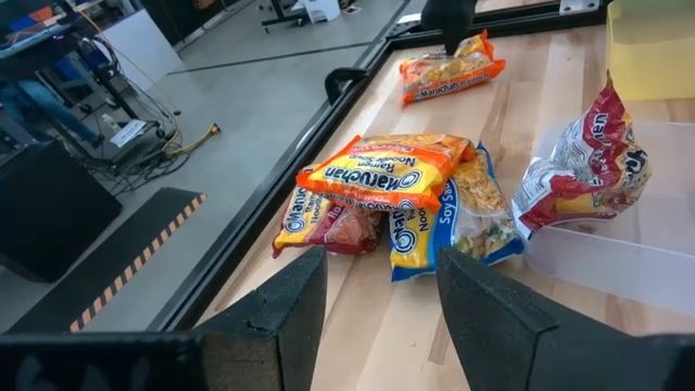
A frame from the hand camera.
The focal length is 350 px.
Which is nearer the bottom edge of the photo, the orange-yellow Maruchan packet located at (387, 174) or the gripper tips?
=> the gripper tips
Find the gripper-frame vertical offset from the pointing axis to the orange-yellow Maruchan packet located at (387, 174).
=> 3.1 centimeters down
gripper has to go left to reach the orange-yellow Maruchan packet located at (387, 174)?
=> no
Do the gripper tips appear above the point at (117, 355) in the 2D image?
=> yes
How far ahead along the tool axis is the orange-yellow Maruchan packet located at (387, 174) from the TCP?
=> 20.4 centimeters
